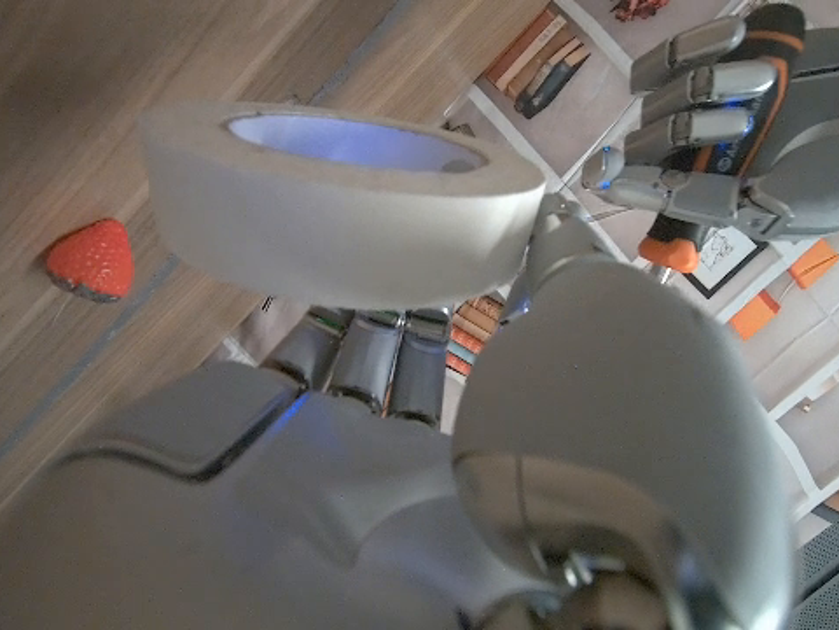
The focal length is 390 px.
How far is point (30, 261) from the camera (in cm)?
23.3
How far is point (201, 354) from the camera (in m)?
0.585
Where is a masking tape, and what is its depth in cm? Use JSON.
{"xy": [343, 195], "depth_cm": 7.4}
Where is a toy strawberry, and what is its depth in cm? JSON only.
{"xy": [90, 261], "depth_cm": 23.4}
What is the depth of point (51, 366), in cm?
32.8
